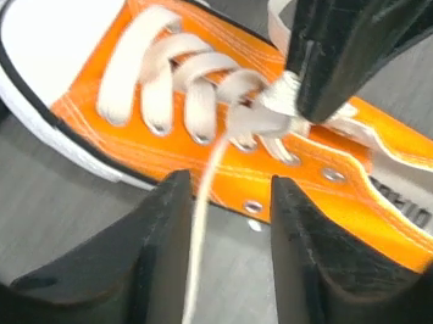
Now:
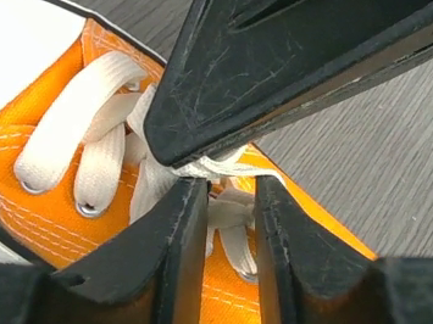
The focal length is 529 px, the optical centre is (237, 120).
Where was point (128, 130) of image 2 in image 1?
[174, 64]
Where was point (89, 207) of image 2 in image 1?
[159, 129]
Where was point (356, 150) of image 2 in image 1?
hidden
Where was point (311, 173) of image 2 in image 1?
hidden
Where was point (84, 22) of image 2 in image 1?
out of view
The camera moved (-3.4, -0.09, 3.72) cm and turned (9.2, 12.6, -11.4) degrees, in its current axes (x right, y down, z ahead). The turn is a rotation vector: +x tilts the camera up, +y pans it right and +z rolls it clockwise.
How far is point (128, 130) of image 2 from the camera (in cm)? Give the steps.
In image 1: (174, 64)
Lens distortion: small
Without the rotation = (174, 64) rotated by (-9.2, -12.6, 11.4) degrees = (57, 124)
Shift in x = 57 - 128 = -71 px
Pixels from centre = 57 - 237 = -180 px
Depth = (focal length * move right - pixels from centre * move ahead) / shift = (529 * (-3.4) - (-180) * 3.72) / (-71) = (-1798.6 - (-669.6)) / (-71) = -1129 / (-71) = 15.9 cm
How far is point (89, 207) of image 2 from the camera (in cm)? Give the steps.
In image 1: (159, 129)
Lens distortion: small
Without the rotation = (159, 129) rotated by (-9.2, -12.6, 11.4) degrees = (24, 189)
Shift in x = 24 - 89 = -65 px
Pixels from centre = 24 - 237 = -213 px
Depth = (focal length * move right - pixels from centre * move ahead) / shift = (529 * (-3.4) - (-213) * 3.72) / (-65) = (-1798.6 - (-792.36)) / (-65) = -1006.24 / (-65) = 15.5 cm
